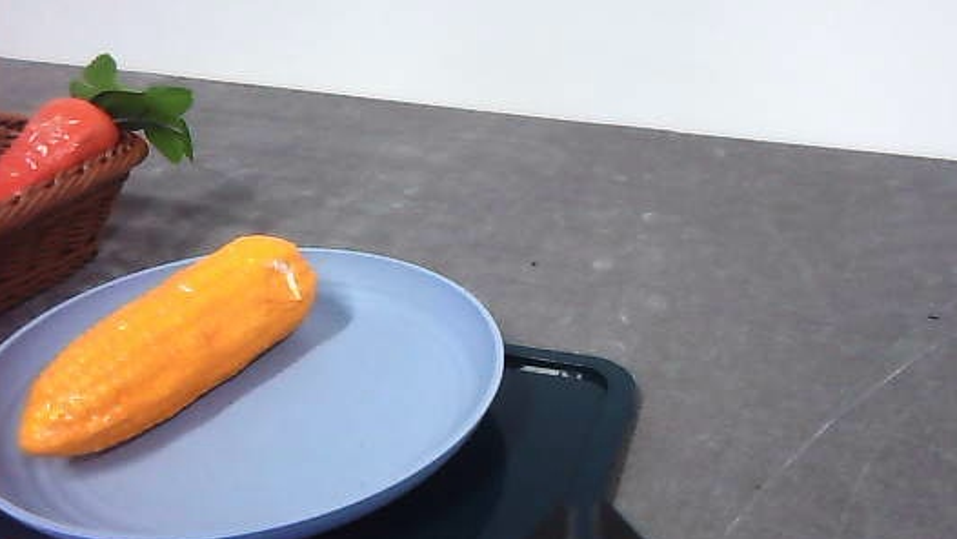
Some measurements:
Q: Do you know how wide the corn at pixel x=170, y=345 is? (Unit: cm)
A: 4.6 cm
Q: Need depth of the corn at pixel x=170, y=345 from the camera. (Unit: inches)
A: 12.3 in
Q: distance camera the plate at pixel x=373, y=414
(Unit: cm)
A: 34.2 cm
